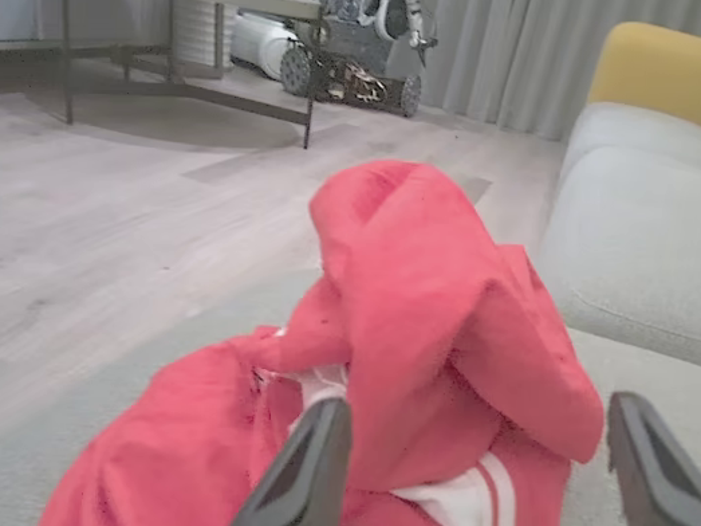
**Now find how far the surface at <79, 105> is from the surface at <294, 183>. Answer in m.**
0.84

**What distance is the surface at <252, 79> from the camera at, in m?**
3.53

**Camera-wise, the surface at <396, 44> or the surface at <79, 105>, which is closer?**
surface at <79, 105>

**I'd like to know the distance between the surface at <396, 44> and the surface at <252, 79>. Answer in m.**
0.73

